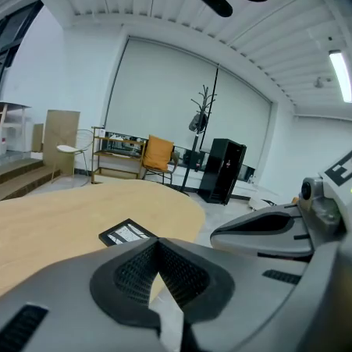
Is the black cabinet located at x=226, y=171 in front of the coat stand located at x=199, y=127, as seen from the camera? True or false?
false
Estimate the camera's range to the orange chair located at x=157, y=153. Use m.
1.67 meters
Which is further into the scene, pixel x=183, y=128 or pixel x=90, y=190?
pixel x=183, y=128
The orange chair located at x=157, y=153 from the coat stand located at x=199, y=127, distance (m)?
0.74 meters
